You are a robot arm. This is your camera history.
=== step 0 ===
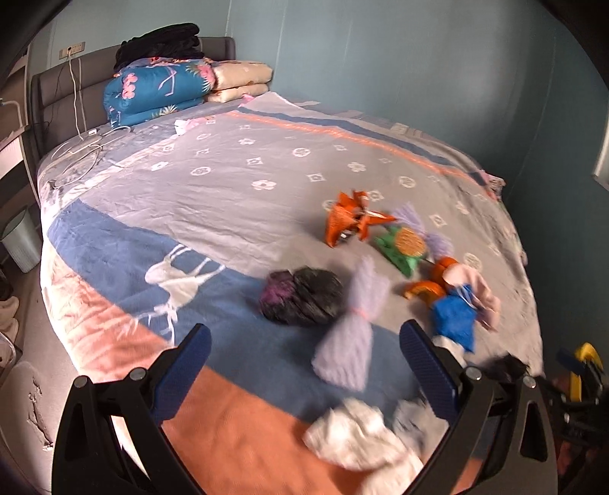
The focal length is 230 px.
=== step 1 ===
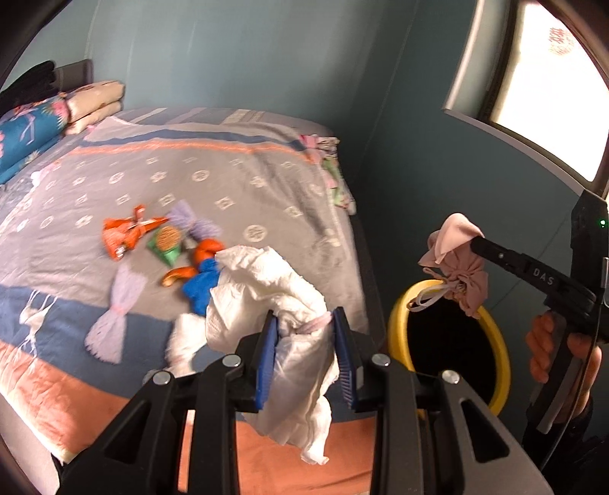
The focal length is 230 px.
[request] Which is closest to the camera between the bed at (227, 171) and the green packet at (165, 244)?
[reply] green packet
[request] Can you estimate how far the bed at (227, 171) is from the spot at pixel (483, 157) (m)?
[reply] 0.758
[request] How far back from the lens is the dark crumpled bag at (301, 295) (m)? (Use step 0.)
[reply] 0.217
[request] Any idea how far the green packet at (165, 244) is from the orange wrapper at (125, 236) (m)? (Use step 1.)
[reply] 0.086
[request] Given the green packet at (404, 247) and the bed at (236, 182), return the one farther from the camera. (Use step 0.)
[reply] bed
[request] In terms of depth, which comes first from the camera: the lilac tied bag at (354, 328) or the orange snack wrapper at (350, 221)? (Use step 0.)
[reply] lilac tied bag
